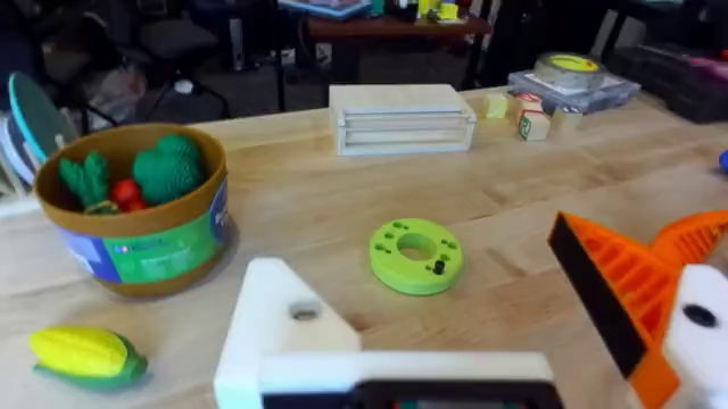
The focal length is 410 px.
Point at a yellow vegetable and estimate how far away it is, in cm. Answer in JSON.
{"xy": [84, 355], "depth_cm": 27.9}
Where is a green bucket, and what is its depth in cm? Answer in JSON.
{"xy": [135, 216], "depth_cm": 28.6}
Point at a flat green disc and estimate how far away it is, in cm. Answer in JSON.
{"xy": [415, 255], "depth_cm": 40.6}
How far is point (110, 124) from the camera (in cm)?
226.8
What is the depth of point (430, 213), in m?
0.463
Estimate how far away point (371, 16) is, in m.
1.528
